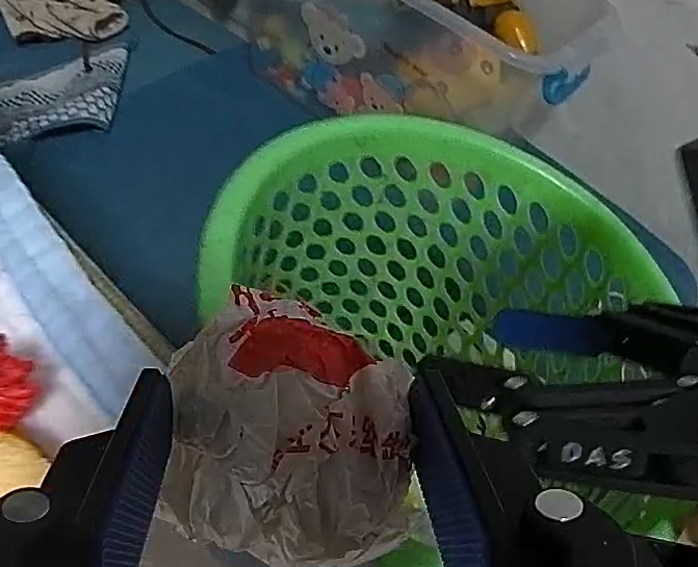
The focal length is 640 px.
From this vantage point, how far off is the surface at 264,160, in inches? 11.8
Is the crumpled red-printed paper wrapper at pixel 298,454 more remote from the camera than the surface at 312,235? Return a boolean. False
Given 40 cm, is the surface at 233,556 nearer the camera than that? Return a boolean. True
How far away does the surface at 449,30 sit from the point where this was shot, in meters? 0.639
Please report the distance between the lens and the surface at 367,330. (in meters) 0.475
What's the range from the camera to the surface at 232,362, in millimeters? 112
